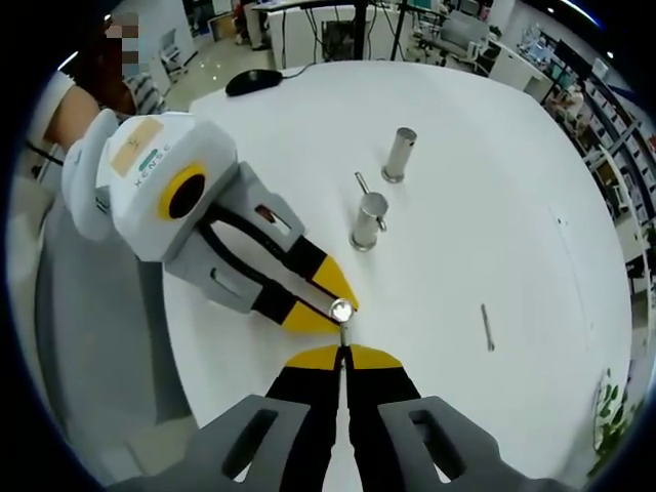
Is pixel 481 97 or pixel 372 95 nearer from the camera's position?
pixel 372 95

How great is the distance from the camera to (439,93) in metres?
0.315

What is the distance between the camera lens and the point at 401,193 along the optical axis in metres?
0.225

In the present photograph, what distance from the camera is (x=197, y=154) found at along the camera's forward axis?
6.5 centimetres

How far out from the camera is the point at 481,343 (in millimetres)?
172

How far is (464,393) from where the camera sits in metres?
0.155

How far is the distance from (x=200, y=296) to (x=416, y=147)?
311 millimetres

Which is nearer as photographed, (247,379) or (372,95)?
(247,379)

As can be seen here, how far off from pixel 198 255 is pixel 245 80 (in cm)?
37.1

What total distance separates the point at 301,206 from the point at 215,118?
25.3 cm

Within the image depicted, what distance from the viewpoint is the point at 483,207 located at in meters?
0.225

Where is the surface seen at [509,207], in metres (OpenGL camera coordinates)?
(0.239, 0.060, -0.228)

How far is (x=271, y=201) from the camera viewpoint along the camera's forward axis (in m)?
0.130

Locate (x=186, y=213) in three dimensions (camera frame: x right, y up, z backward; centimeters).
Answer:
(-6.6, 1.6, -7.7)

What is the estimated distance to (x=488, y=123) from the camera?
0.296 m

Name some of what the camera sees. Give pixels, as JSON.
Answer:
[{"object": "cotter pin", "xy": [345, 334]}]

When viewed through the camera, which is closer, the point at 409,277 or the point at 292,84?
the point at 409,277

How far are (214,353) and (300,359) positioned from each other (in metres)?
0.131
